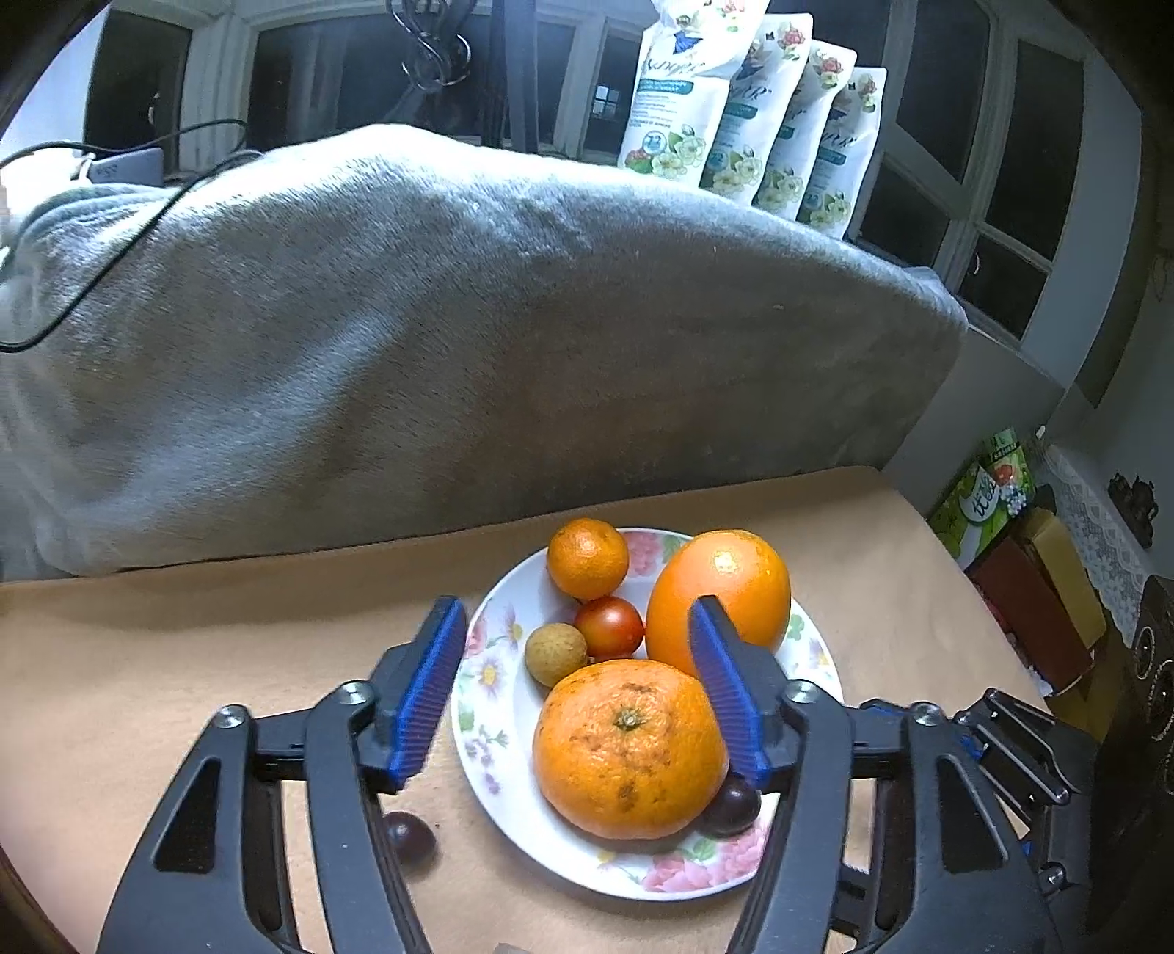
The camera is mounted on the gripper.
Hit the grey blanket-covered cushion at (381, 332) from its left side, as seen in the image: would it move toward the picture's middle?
Yes
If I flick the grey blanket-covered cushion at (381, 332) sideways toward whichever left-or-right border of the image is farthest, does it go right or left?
Right
